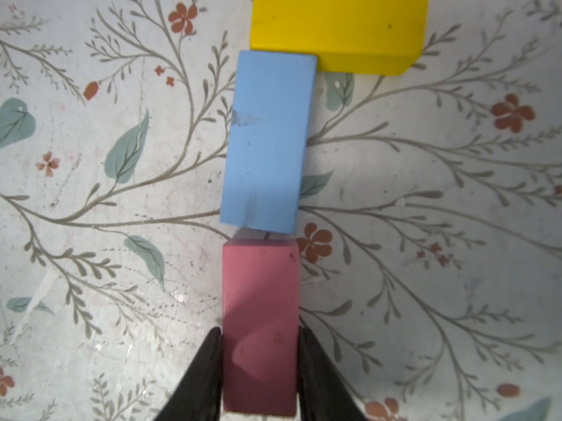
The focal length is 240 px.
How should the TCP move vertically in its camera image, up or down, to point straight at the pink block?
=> up
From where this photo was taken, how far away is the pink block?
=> 87 millimeters
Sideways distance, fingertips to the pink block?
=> 2 millimeters to the left
